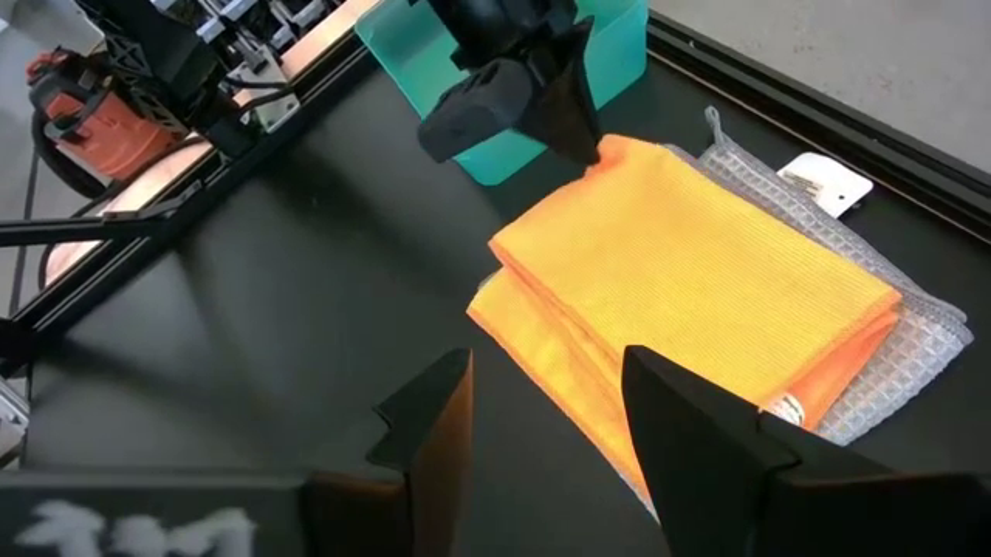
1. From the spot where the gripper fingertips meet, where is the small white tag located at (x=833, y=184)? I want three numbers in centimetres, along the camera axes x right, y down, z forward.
19.0, -7.6, 18.6
